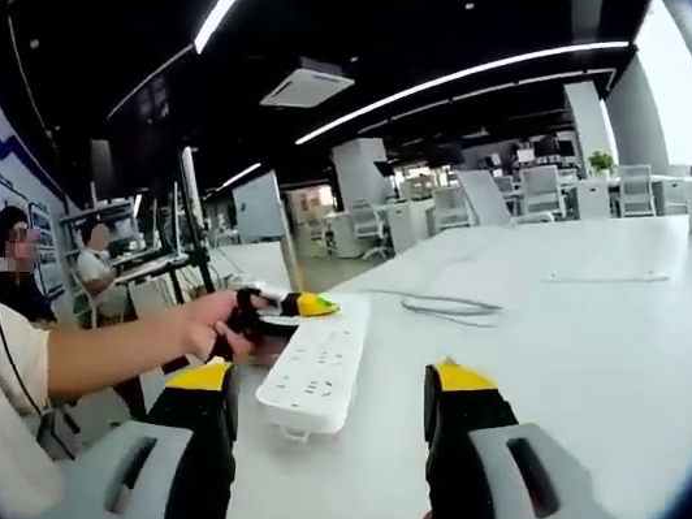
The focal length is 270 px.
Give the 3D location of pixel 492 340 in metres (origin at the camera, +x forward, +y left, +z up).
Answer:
(0.305, -0.188, -0.105)

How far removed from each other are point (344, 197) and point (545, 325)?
5060mm

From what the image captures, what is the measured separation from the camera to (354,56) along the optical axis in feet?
8.868

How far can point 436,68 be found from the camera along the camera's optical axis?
127.37 inches

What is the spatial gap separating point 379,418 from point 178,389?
0.205m

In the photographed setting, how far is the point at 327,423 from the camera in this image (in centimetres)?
15.5

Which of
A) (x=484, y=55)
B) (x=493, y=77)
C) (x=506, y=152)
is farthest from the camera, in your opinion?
(x=506, y=152)

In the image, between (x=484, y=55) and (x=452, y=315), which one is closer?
(x=452, y=315)

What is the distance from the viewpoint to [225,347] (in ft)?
0.868

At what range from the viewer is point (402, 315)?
1.461 feet

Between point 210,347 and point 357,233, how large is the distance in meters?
4.041

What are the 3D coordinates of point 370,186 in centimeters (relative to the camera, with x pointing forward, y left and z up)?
(506.9, -46.6, 138.2)

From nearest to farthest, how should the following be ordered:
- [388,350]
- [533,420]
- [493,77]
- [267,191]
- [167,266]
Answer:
[533,420] < [388,350] < [167,266] < [267,191] < [493,77]

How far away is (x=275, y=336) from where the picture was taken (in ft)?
0.922

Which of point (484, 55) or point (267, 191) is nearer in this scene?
point (267, 191)

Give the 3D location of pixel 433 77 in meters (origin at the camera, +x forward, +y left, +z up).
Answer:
(3.396, -1.411, 2.787)

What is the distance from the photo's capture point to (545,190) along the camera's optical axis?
230.8cm

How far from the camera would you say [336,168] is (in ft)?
16.802

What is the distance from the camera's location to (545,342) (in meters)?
0.257

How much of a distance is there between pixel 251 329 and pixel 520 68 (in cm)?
525.0

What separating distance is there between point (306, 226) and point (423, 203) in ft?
7.803

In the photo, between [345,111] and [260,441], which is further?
[345,111]

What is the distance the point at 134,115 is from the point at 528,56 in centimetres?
445.4
